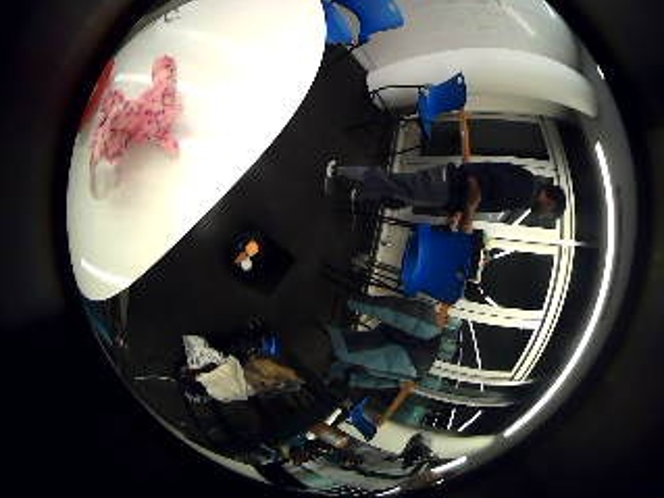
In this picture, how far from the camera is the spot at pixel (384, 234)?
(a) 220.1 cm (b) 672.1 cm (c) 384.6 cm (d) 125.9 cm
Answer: a
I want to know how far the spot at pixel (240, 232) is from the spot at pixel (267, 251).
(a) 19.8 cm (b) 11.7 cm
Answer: a
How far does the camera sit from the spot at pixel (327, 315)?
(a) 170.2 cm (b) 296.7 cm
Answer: a
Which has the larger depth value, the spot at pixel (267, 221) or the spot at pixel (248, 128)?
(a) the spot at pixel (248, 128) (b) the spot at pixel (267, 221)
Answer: b
